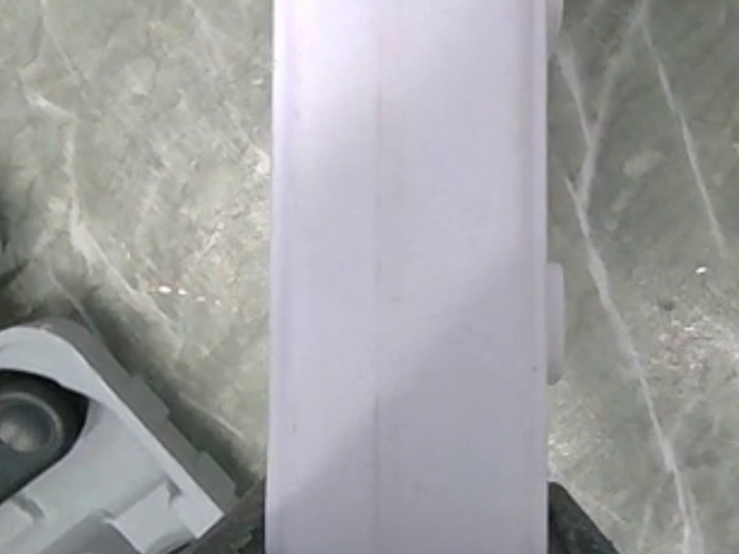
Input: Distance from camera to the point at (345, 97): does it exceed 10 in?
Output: No.
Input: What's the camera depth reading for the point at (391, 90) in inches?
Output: About 4.4 in.
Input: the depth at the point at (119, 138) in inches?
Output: About 10.2 in.
